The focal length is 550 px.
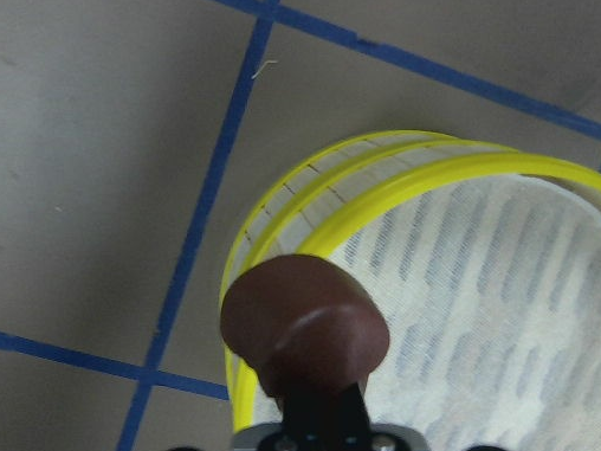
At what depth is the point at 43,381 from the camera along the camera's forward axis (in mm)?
345

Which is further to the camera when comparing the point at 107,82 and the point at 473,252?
the point at 107,82

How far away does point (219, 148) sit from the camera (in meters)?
0.325

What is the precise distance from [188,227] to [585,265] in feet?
0.721

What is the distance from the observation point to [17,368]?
1.115 feet

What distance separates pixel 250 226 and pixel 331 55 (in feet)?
0.370

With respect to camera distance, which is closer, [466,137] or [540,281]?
[540,281]

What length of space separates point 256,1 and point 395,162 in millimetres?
134

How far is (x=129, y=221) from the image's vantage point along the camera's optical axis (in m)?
0.328

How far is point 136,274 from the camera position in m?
0.337

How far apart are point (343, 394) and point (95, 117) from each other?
0.236 metres

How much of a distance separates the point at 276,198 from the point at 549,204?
0.141m

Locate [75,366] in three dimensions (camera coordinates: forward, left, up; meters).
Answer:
(0.345, 0.143, -0.089)

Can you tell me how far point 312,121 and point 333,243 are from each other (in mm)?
126

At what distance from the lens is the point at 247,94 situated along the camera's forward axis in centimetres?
32.0

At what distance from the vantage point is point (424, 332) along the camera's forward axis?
0.280 m

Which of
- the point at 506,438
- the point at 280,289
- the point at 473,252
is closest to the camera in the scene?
the point at 280,289

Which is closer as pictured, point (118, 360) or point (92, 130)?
point (92, 130)

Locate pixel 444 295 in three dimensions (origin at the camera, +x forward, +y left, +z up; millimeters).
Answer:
(277, -71, -35)

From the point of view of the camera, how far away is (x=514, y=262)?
0.917 feet

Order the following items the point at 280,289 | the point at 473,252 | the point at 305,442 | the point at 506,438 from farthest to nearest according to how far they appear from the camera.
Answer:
the point at 506,438
the point at 473,252
the point at 280,289
the point at 305,442

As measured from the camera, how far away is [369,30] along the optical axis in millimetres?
322

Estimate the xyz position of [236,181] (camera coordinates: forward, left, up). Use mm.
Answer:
(332, 39, 27)
